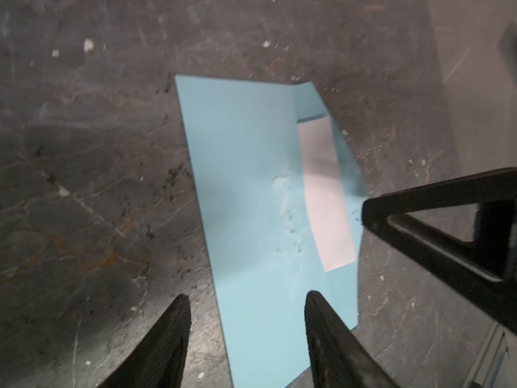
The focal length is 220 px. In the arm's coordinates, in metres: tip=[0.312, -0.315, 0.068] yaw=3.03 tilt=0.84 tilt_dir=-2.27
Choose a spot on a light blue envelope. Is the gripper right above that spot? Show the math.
Light blue envelope: at (241, 117)
Spot straight below the gripper: (247, 308)
Gap right in the image ≈ 0.027 m (measured in the arm's xy plane; from this camera angle, the point appears left of the landing spot)
Gap up in the image ≈ 0.114 m
Image right, in the arm's axes = (cos(yaw), sin(yaw)) = (cos(3.03), sin(3.03)) = (-0.994, 0.111)
Image up, in the arm's axes = (-sin(yaw), cos(yaw)) = (-0.111, -0.994)
Move = gap right × image right + gap up × image up = 0.027 × (-0.994, 0.111) + 0.114 × (-0.111, -0.994) = (-0.039, -0.110) m
Target = tip + move = (0.312, -0.315) + (-0.039, -0.110) = (0.273, -0.425) m
Distance to move = √((-0.039)² + (-0.110)²) = 0.117 m
Lined up (within 0.02 m)? 0.117 ≥ 0.02, so no
